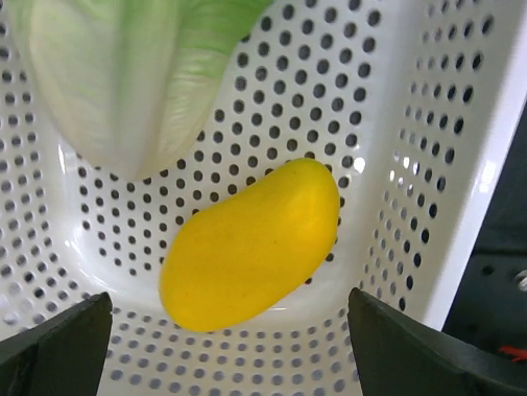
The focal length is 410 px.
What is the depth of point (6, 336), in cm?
22.7
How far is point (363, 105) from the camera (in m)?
0.216
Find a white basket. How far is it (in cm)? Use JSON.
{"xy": [483, 157], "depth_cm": 14.2}
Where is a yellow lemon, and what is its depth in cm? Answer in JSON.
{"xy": [250, 245], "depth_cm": 20.4}
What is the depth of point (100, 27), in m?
0.143
